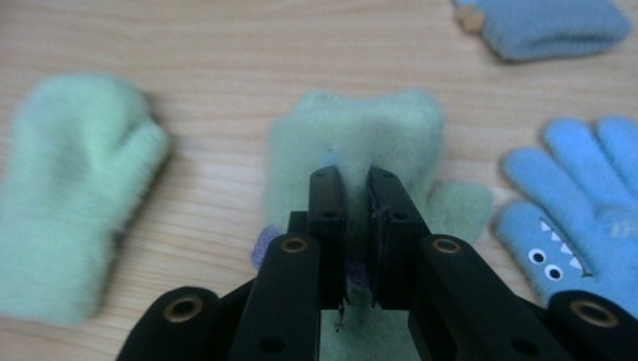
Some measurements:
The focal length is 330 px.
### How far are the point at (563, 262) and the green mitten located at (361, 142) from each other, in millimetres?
86

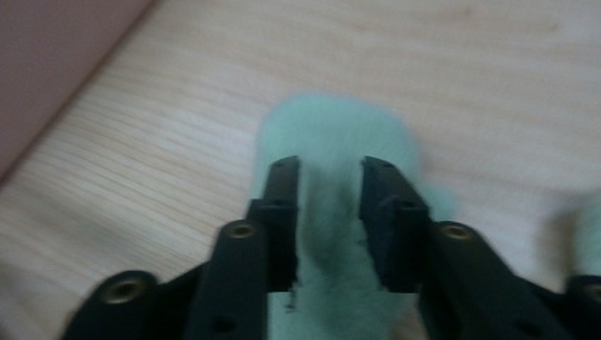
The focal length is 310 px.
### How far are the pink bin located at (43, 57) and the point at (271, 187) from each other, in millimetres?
164

